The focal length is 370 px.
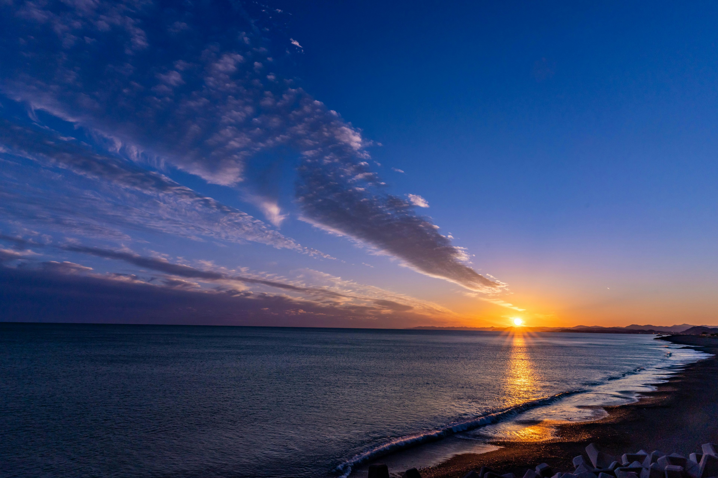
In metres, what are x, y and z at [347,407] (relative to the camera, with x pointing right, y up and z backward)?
(-0.67, -10.02, -21.83)

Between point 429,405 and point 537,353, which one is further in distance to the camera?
point 537,353

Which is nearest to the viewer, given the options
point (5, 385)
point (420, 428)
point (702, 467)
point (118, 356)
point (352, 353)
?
point (702, 467)

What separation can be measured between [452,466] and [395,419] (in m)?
6.87

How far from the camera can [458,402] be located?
2356 centimetres

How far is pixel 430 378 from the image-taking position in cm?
3519

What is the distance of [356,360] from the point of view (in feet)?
179

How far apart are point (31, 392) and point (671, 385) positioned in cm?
4942

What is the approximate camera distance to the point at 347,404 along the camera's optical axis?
73.9ft

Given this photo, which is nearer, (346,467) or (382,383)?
(346,467)

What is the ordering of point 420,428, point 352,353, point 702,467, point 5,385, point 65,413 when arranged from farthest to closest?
1. point 352,353
2. point 5,385
3. point 65,413
4. point 420,428
5. point 702,467

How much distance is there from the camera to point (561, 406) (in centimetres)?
2272

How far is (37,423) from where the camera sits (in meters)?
18.3

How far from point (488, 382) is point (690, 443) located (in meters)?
19.8

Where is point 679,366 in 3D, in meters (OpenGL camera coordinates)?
(40.94, -16.31, -46.88)

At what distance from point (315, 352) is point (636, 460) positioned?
217 ft

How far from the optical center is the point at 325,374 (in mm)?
37281

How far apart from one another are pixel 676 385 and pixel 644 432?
1936 cm

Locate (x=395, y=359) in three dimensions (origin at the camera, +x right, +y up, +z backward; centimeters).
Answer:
(561, -1875, -5697)

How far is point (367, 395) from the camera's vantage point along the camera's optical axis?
25.5 metres

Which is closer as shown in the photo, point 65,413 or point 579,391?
point 65,413

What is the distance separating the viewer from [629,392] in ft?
89.9

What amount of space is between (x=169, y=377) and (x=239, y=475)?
2657 centimetres
